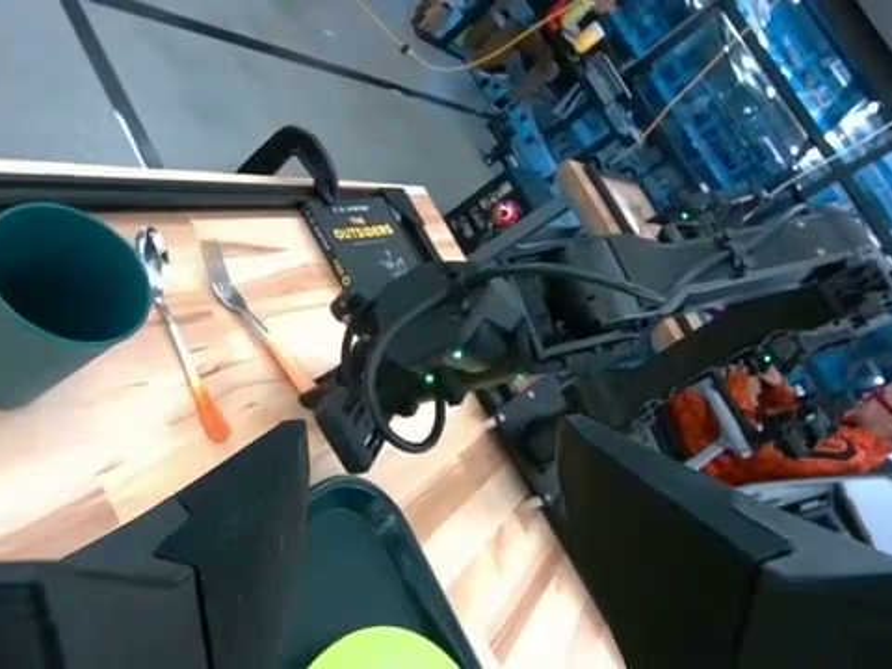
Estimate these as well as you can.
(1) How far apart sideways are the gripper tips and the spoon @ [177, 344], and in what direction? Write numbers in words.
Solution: left by six inches
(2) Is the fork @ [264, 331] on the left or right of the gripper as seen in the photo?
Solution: left
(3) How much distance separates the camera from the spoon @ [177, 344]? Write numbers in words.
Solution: eighteen inches
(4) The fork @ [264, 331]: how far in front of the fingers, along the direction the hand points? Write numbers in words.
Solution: sixteen inches
